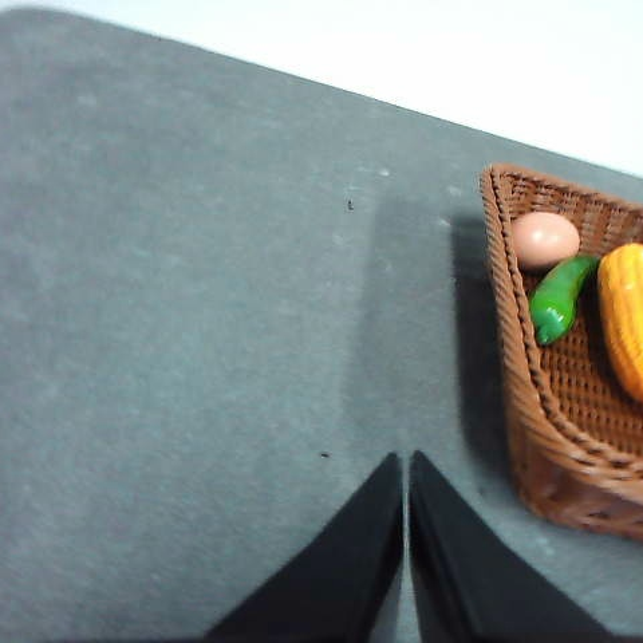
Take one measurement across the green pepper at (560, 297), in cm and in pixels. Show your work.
Actual size: about 2.5 cm
Endpoints: (538, 288), (576, 304)
Size in the image = sqrt((576 - 538)^2 + (304 - 288)^2) = 41 px
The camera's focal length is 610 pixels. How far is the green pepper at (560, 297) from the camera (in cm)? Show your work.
Depth = focal length * actual size / size in the image = 610 * 2.5 / 41 = 37.2 cm
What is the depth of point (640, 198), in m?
0.69
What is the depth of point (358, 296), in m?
0.38
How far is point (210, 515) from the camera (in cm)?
23.5
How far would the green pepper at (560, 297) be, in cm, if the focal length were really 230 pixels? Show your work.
Depth = focal length * actual size / size in the image = 230 * 2.5 / 41 = 14.0 cm
